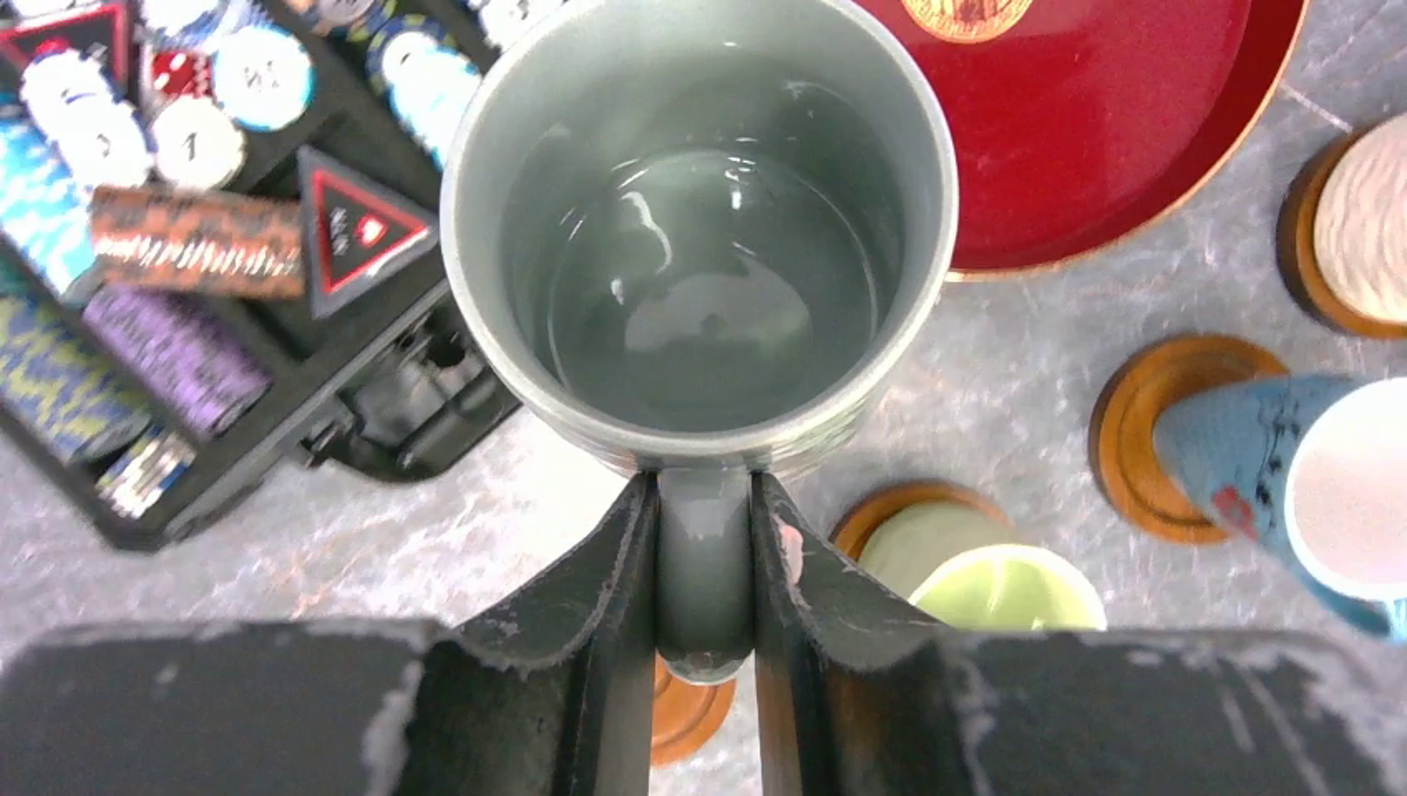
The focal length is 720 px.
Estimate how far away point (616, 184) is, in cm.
16.5
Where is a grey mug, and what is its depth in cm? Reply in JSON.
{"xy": [701, 189], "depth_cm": 16.7}
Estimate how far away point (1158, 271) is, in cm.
36.5
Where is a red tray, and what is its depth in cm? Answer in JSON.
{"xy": [1100, 92], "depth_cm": 35.2}
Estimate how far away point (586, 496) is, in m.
0.372
